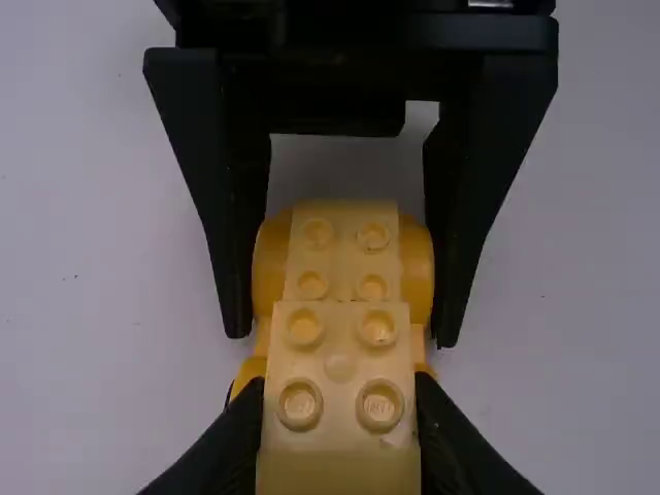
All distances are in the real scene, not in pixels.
dist point [636, 25] to point [246, 294] ... 272 mm.
more distant of point [573, 413] / point [238, 197] ... Point [573, 413].
depth diff point [636, 25] - point [203, 382] ... 98 mm.
